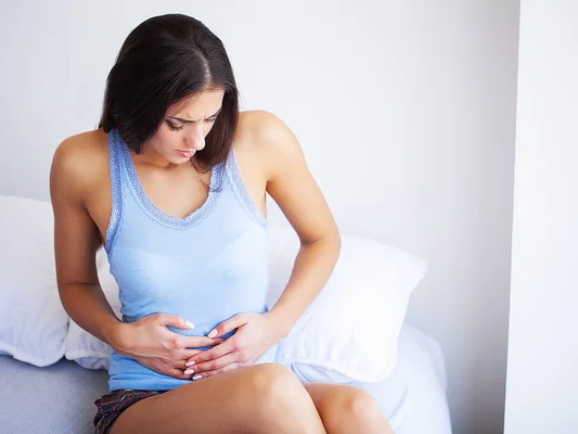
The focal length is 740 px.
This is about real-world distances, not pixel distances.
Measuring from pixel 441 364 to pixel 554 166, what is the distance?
66 cm

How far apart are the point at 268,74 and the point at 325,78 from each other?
167 mm

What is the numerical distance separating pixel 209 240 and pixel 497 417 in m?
1.15

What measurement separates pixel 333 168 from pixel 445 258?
40cm

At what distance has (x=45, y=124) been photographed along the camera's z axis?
7.58ft

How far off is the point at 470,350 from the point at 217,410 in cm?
111

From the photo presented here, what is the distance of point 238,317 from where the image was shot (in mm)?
1415

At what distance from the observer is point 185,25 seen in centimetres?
130

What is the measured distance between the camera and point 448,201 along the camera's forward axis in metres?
2.03

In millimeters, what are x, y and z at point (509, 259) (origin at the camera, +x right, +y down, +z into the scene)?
(594, 116, 2007)

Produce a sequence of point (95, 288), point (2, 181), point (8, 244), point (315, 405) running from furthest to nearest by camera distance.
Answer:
point (2, 181)
point (8, 244)
point (95, 288)
point (315, 405)

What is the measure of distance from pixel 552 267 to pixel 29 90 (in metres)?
1.62

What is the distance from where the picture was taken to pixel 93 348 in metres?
1.72

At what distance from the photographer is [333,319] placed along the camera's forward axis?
1624mm

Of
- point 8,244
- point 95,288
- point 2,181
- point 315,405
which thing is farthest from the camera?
point 2,181

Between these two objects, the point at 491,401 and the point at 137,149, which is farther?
the point at 491,401

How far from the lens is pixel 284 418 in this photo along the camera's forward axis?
116 centimetres

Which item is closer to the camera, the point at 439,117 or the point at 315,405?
the point at 315,405

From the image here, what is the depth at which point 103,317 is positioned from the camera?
1.47 m

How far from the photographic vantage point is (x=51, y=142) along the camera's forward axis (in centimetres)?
232

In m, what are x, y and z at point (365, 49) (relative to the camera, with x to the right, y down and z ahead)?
(0.21, -0.45, 2.00)

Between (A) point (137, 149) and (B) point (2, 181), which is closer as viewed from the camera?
(A) point (137, 149)

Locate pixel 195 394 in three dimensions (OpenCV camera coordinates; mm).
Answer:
(-154, 292, 1220)
